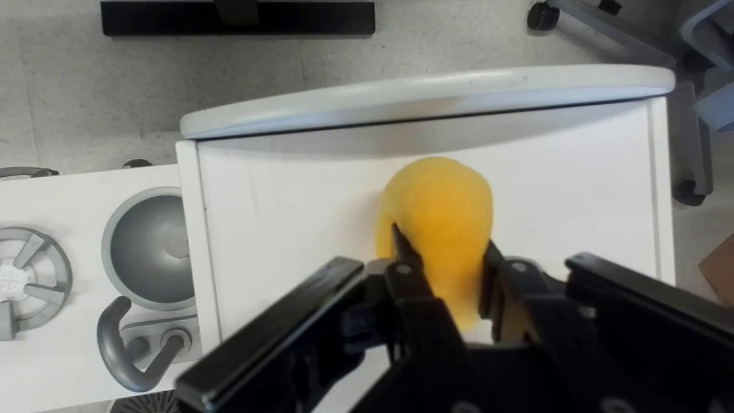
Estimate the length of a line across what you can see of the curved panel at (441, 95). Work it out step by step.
Real span ≈ 23.4 cm
Opposite edges: (180, 120), (674, 74)
Apparent span = √((674 - 180)² + (120 - 74)²) = 496 px
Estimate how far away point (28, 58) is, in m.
0.920
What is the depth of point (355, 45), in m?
1.014
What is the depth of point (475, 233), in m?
0.157
